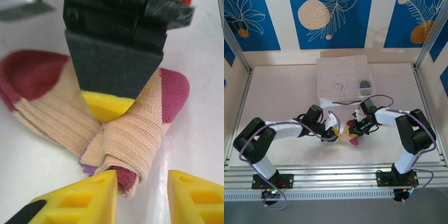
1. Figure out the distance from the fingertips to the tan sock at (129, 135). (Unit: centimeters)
about 3.3 cm
